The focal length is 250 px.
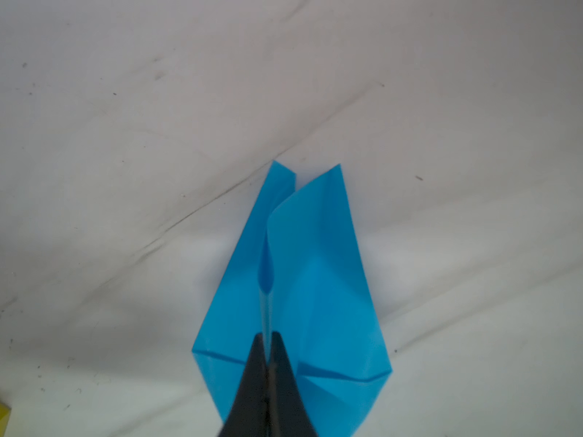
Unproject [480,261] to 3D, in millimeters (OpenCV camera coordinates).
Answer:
(98, 21, 140)

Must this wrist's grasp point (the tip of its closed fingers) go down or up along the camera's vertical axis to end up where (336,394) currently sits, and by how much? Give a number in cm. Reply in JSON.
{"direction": "down", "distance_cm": 4.5}

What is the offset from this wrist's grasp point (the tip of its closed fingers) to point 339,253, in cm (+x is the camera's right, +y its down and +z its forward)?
(3.6, -2.9, 4.0)

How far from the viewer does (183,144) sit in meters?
0.126

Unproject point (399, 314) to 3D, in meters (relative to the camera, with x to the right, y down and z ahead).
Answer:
(0.060, 0.050, 0.148)

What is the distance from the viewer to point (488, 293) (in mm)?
144

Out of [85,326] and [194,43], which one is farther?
[85,326]

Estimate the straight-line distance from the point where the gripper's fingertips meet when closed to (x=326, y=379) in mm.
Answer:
66

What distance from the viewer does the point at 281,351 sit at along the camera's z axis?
0.082 metres

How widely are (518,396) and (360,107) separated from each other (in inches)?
6.97

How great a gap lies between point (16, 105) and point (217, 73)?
0.121 m

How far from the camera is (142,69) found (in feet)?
0.386

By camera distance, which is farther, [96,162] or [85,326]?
[85,326]

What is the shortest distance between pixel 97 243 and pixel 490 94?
22.3 cm

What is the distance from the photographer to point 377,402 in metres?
0.162

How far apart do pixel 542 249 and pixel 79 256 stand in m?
0.260

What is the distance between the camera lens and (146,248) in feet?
0.457

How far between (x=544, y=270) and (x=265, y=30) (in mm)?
182

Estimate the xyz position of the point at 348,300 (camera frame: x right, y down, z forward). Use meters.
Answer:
(0.030, 0.041, 0.139)

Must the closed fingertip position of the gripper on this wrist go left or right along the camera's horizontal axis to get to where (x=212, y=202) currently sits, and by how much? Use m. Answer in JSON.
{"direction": "left", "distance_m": 0.034}

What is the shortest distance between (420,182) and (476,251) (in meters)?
0.046

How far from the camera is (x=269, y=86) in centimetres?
12.0

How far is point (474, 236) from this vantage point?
0.137 meters

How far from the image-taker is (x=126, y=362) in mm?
158
